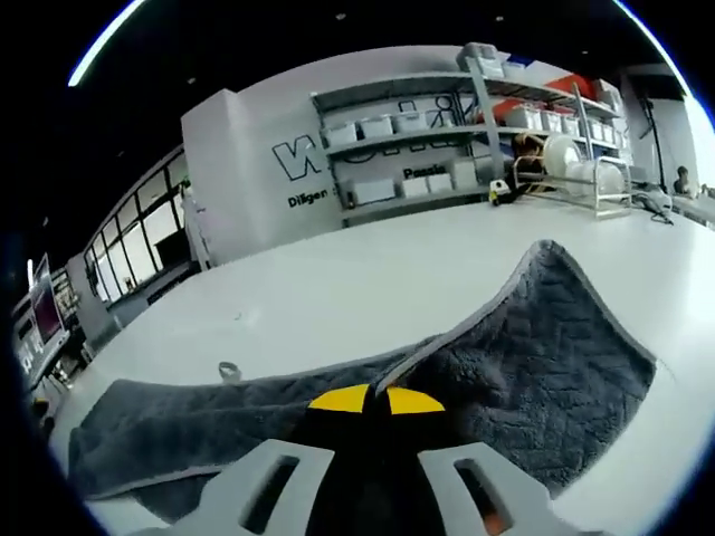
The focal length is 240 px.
does the point at (359, 398) sit closer to the lens than the point at (203, 117) does
Write 1 for yes and 0 for no. -> 1
does the point at (492, 171) sit closer to the lens than the point at (196, 431) does
Write 1 for yes and 0 for no. -> 0
does the point at (461, 350) sit closer to the lens than the point at (254, 139) does
Write 1 for yes and 0 for no. -> 1
Tell me the distance from the viewpoint to the point at (346, 185). -> Roughly 7.0 feet
Say how far the point at (196, 431) is from the point at (492, 171). -> Roughly 8.9 feet
